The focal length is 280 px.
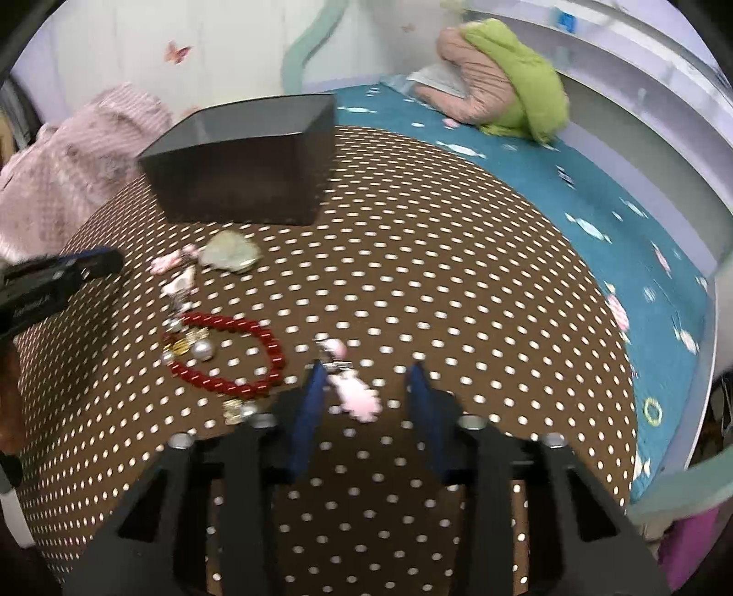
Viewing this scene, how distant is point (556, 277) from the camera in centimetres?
16.6

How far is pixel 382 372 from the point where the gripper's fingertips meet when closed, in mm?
7

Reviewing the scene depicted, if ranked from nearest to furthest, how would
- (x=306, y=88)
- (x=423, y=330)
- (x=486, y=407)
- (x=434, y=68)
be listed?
(x=486, y=407) → (x=423, y=330) → (x=434, y=68) → (x=306, y=88)

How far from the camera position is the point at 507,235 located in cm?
18.7

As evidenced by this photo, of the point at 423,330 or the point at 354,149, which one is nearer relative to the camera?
the point at 423,330

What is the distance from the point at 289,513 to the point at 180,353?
0.331 feet

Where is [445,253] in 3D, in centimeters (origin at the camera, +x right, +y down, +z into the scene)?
(5.1, -2.9, 17.4)

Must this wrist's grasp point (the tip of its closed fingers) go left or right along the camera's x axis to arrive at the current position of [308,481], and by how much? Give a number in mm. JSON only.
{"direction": "left", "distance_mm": 26}

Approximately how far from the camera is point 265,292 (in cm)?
15.6

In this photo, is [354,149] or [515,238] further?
[354,149]

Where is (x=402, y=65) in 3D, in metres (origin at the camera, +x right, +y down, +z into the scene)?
(0.211, -1.377, 1.238)

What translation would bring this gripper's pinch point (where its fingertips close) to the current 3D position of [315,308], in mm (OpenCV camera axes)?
(-28, -31, 22)

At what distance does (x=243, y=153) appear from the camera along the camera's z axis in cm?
14.2

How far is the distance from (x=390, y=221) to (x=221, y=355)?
13.7cm

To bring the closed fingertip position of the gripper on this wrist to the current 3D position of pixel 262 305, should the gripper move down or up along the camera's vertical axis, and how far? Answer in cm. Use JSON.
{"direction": "up", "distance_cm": 3.3}

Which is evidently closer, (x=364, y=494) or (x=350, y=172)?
(x=364, y=494)

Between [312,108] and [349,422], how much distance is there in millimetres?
195

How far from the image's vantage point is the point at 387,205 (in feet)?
0.660

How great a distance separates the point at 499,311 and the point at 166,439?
0.195 metres

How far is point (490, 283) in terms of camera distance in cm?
16.1

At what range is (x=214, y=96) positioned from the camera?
0.957 meters

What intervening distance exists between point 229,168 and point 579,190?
1128mm

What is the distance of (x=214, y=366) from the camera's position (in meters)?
0.129

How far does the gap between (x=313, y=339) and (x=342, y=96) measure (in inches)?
56.94

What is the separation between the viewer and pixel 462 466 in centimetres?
6.0

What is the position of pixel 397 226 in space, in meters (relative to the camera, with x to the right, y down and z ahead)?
(0.021, -0.049, 0.188)

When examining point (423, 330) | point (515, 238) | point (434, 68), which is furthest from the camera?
point (434, 68)
